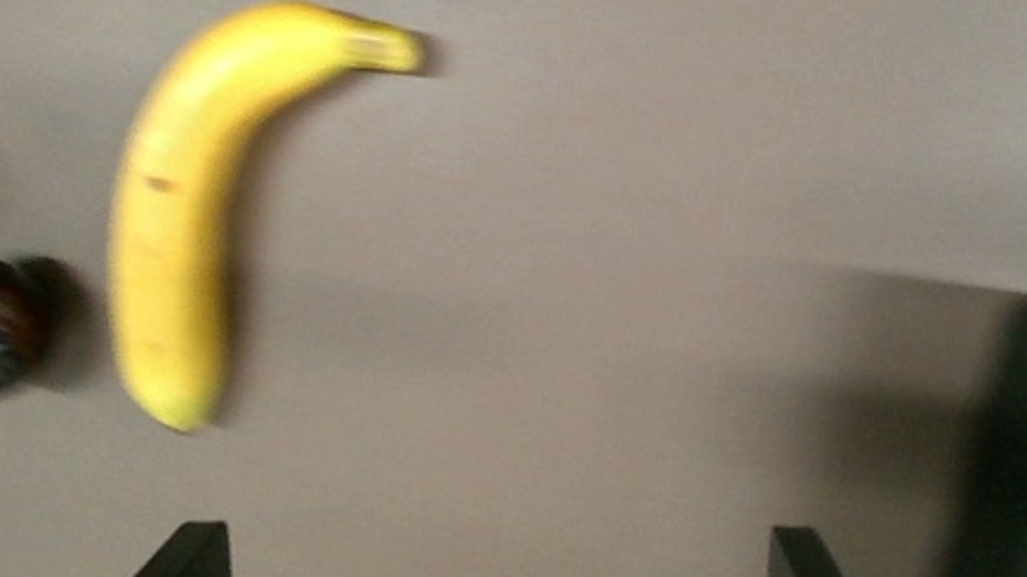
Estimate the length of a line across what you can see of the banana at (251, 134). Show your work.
Real span ≈ 16.6 cm
Opposite edges: (116, 362), (326, 10)
Span in the image = √((326 − 116)² + (362 − 10)²) = 410 px
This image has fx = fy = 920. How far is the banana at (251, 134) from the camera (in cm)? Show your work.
Depth = focal length × real span ÷ span in the image = 920 × 16.6 ÷ 410 = 37.2 cm
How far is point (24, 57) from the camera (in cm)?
39.4
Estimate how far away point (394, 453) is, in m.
0.387
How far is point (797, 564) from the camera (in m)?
0.135
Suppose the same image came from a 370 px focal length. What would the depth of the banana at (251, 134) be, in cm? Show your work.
Depth = focal length × real span ÷ span in the image = 370 × 16.6 ÷ 410 = 15.0 cm
